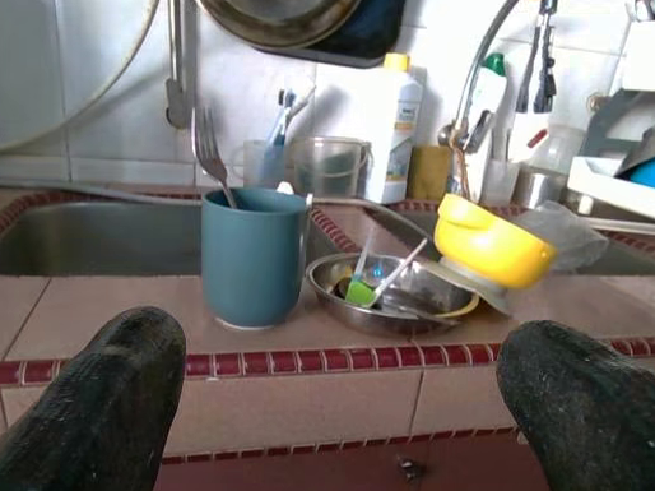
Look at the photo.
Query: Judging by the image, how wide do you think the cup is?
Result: Around 0.075 metres across.
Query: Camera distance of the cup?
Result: 0.353 metres or so.
